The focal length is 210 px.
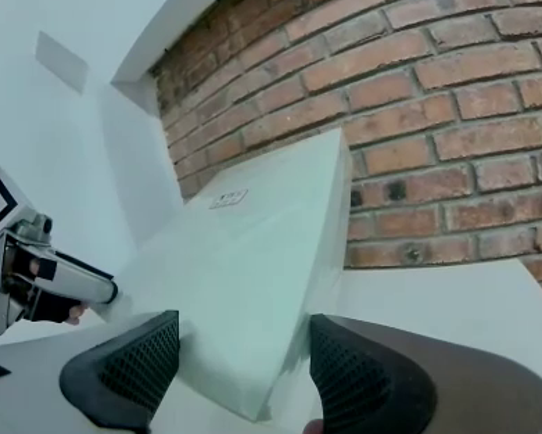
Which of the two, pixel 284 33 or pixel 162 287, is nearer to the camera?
pixel 162 287

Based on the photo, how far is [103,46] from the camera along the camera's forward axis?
0.375m

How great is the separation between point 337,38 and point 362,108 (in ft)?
0.465

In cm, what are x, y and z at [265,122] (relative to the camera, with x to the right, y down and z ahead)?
(-1.0, -20.2, 42.3)

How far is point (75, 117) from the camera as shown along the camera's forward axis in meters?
0.458

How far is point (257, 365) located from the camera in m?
0.072

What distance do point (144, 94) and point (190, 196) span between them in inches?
14.90

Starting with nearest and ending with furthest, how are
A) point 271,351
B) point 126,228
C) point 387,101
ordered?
point 271,351 < point 387,101 < point 126,228

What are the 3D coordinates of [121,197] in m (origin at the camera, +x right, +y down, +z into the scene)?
(-0.415, -0.052, 0.496)

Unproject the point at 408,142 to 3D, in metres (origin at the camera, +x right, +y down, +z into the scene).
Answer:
(0.228, -0.120, 0.305)

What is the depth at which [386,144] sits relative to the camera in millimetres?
324

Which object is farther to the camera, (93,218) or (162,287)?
(93,218)

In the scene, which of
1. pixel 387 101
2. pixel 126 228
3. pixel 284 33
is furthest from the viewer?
pixel 126 228

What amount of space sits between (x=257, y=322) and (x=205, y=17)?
0.671 metres

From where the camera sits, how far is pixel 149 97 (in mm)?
559

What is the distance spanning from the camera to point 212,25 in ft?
1.315

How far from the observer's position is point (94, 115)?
438 millimetres

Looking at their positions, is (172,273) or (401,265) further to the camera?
(401,265)

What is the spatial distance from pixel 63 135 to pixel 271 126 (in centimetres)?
59.1

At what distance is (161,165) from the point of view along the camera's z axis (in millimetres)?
594

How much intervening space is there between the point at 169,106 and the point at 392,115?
23.71 inches

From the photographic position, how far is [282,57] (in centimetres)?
36.1

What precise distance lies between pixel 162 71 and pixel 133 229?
507 mm
